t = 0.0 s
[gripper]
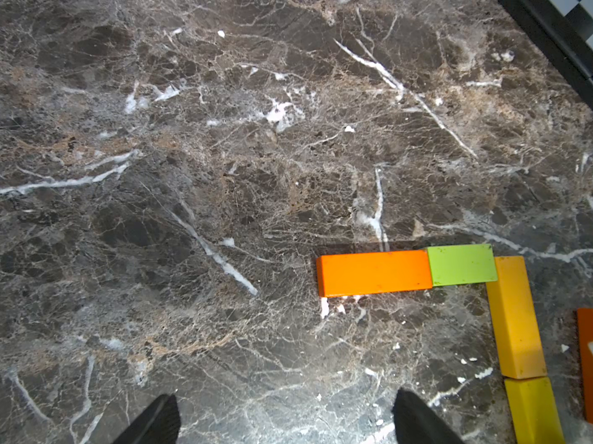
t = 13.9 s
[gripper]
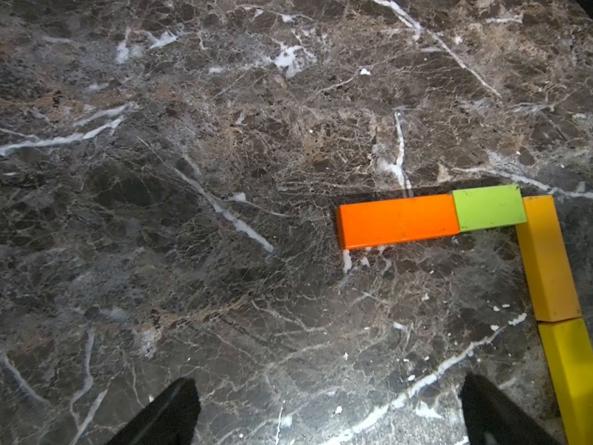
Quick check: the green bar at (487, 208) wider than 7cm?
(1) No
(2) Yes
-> 1
